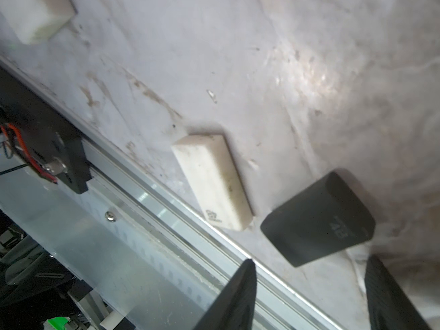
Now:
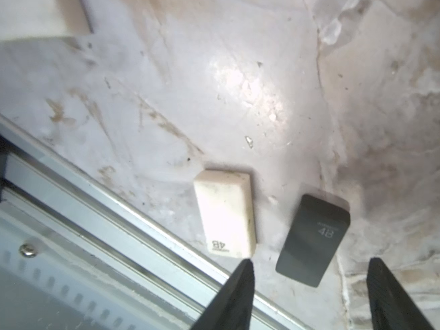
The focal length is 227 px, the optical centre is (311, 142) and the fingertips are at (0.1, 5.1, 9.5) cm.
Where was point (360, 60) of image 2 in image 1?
out of view
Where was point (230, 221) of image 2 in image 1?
[211, 188]
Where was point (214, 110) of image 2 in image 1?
[173, 65]
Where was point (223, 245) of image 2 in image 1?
[215, 215]
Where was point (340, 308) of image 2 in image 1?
[361, 302]
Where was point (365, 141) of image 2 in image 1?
[332, 65]
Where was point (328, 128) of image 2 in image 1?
[282, 58]
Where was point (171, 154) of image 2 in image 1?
[161, 123]
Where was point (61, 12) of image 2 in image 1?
out of view
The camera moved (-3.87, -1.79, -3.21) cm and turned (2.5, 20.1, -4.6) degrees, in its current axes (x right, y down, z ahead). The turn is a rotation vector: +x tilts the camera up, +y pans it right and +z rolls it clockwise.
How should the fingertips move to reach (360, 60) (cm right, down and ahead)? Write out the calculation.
Match in image 1: out of view, so can't triangulate
Depth ≈ 8.6 cm
Right of the camera ≈ 1.9 cm
Down from the camera ≈ -2.9 cm
Offset = (right, down, depth) - fingertips = (1.9, -2.9, 8.6) - (0.1, 5.1, 9.5) = (1.8, -8.0, -0.9) cm
Between the fingers? no
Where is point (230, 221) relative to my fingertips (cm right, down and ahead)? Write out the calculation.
Match in image 1: (211, 188)
Lens distortion: small
Corrected for the turn = (211, 188) rotated by (-2.5, -20.1, 4.6) degrees = (85, 198)
Parallax in x = 85 - 230 = -145 px
Pixels from centre = 85 - 311 = -226 px
Depth = (focal length × move right - pixels from centre × move ahead) / parallax = (227 × (-3.87) - (-226) × (-3.21)) / (-145) = (-878.49 - 725.46) / (-145) = -1603.95 / (-145) = 11.1 cm
Right of the camera ≈ -3.9 cm
Down from the camera ≈ 3.6 cm
Offset = (right, down, depth) - fingertips = (-3.9, 3.6, 11.1) - (0.1, 5.1, 9.5) = (-4.0, -1.5, 1.6) cm
Between the fingers? no
